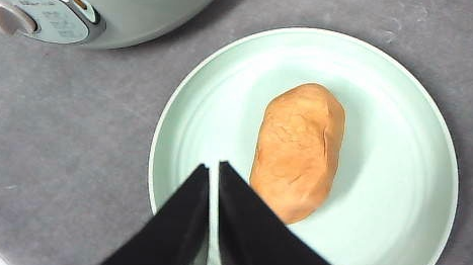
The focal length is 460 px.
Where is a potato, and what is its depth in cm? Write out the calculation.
Position in the image: (301, 130)
Edge pixels: (257, 144), (337, 160)
Apparent span = sqrt((337 - 257)^2 + (160 - 144)^2) = 82 px
Real span: about 4.8 cm
Distance from the camera = focal length * real span / apparent span = 460 * 4.8 / 82 = 26.9 cm
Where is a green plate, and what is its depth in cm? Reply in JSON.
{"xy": [380, 229], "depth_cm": 29.7}
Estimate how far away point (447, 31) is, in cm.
34.5
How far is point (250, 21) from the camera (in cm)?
38.6
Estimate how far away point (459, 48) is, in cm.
33.8
